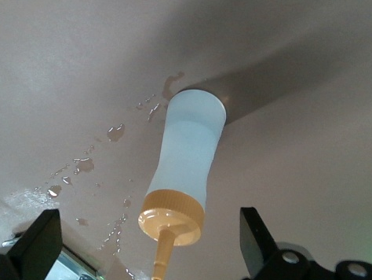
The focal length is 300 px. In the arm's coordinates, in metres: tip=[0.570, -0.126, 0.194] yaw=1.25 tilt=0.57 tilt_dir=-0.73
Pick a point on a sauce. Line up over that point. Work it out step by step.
Sauce: pixel (184, 158)
Spot straight below the gripper: (205, 47)
Error right in the image ~ -0.001 m
Error up in the image ~ -0.063 m
Image right, in the arm's axes = (cos(yaw), sin(yaw)) = (cos(1.25), sin(1.25)) = (0.315, 0.949)
Image up, in the arm's axes = (-sin(yaw), cos(yaw)) = (-0.949, 0.315)
Move = error right * image right + error up * image up = -0.001 * (0.315, 0.949) + (-0.063) * (-0.949, 0.315) = (0.059, -0.021) m
Target = tip + move = (0.570, -0.126) + (0.059, -0.021) = (0.629, -0.147) m
Length of the move = sqrt(0.059**2 + (-0.021)**2) = 0.063 m
Already lined up (within 0.02 m)? 0.063 >= 0.02, so no
